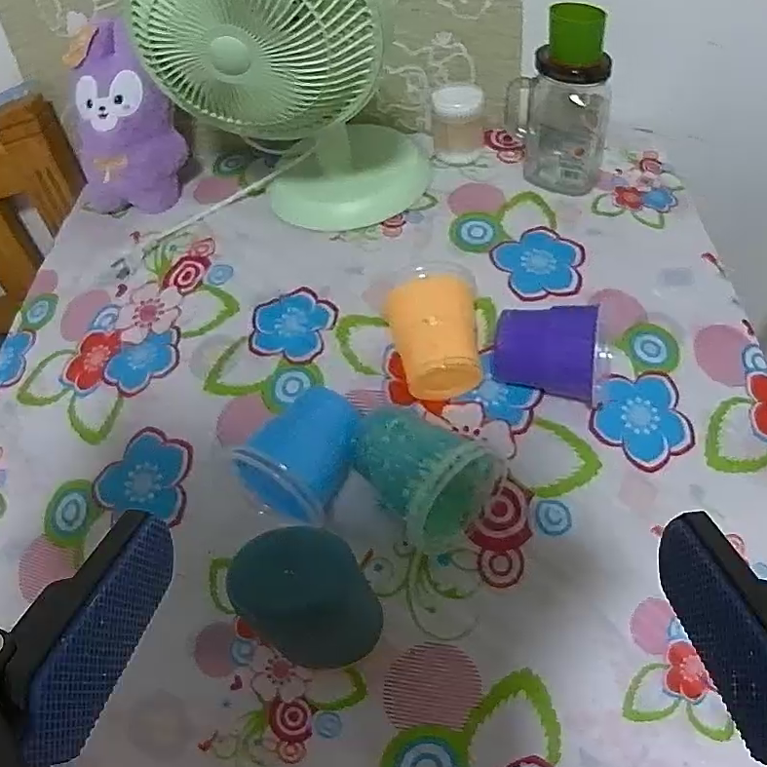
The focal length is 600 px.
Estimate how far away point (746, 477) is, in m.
0.38
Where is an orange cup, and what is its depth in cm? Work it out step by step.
Pixel: (427, 307)
Edges: (396, 345), (474, 318)
Size in the image = √((474 - 396)² + (345 - 318)²) = 83 px
True size ≈ 5.9 cm
Depth = focal length · true size / size in the image = 600 · 5.9 / 83 = 42.7 cm
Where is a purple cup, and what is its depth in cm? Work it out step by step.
Pixel: (552, 351)
Edges: (495, 339), (605, 356)
Size in the image = √((605 - 495)² + (356 - 339)²) = 111 px
True size ≈ 7.8 cm
Depth = focal length · true size / size in the image = 600 · 7.8 / 111 = 42.2 cm
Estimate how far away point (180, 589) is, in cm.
36.6
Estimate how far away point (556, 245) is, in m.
0.55
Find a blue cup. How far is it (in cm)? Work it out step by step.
Pixel: (291, 465)
Edges: (258, 430), (347, 472)
Size in the image = √((347 - 258)² + (472 - 430)²) = 98 px
True size ≈ 6.2 cm
Depth = focal length · true size / size in the image = 600 · 6.2 / 98 = 38.0 cm
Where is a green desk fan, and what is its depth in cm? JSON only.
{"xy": [259, 17], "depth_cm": 36.3}
